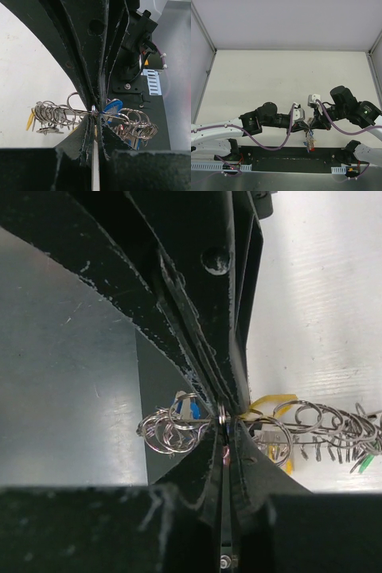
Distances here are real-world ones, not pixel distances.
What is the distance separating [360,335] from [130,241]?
0.29m

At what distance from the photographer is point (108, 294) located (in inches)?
4.15

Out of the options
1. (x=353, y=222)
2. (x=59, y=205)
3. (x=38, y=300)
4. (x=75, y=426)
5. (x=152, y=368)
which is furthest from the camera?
(x=38, y=300)

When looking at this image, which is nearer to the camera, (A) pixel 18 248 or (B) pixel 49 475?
(B) pixel 49 475

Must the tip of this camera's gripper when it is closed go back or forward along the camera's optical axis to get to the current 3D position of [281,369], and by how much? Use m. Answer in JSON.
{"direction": "forward", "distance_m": 0.198}

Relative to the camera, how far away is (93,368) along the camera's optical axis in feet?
1.42

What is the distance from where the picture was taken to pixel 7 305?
496mm

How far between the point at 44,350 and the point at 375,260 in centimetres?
40.4

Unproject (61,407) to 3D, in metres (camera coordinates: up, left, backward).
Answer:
(-0.031, 0.159, -0.447)

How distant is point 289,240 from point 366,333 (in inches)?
5.03

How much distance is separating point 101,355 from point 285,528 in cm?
41.9

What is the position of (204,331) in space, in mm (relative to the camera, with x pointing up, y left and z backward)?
(16, -5, -114)

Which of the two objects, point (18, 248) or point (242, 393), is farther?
point (18, 248)

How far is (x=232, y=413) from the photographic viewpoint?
148mm

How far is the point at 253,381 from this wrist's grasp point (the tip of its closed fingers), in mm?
215

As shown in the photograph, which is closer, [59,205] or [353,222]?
[59,205]

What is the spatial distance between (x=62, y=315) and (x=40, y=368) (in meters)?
0.07

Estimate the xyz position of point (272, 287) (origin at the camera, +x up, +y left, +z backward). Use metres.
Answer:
(0.100, -0.087, -0.357)

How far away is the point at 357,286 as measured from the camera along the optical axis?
1.064ft

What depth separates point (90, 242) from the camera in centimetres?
9.0

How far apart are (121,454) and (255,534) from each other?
38.1 centimetres

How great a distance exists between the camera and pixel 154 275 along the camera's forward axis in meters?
0.10

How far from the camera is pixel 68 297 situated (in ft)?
1.50

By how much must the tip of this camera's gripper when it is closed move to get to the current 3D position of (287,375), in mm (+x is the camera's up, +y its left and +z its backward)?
(26, -83, -195)

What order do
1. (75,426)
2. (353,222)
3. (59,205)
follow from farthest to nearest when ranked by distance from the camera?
1. (75,426)
2. (353,222)
3. (59,205)

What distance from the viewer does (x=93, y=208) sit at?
8.2 cm

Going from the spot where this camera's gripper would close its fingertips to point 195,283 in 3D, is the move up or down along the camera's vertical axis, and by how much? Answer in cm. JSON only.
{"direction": "up", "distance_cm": 4.7}
